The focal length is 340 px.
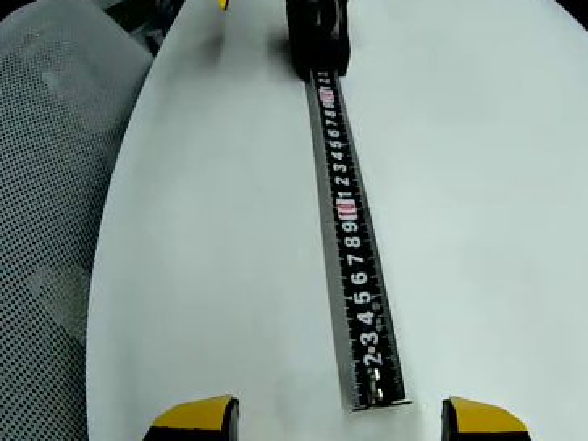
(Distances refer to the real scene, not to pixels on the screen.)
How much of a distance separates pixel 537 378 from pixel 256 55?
0.328m

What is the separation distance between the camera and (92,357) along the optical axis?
171mm

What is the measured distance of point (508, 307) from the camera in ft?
0.492

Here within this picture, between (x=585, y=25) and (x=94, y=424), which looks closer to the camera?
(x=94, y=424)

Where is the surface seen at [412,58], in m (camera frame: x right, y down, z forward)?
(0.098, -0.141, 0.259)

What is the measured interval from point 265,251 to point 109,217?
0.124 meters

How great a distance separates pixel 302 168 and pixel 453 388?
0.154 metres

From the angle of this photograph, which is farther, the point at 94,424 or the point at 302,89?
the point at 302,89

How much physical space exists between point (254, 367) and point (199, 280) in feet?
0.191

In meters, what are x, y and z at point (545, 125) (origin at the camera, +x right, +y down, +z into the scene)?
(0.192, -0.078, 0.206)

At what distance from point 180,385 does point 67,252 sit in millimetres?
140

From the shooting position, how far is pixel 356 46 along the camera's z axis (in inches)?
10.95

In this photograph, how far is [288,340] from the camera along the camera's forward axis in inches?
6.41

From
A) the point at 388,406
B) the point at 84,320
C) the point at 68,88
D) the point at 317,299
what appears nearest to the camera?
the point at 388,406

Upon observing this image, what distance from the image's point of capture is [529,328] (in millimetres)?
142

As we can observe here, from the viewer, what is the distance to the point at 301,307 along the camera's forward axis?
0.558ft

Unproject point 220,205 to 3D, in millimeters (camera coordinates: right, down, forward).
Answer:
(-46, -9, 210)

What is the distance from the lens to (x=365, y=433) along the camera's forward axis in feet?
0.440

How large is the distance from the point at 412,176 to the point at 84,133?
0.895 feet

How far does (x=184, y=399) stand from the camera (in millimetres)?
154

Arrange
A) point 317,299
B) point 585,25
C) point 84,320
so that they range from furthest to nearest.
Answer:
point 585,25 → point 84,320 → point 317,299

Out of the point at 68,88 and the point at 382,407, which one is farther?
the point at 68,88

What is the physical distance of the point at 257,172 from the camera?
21.8 centimetres
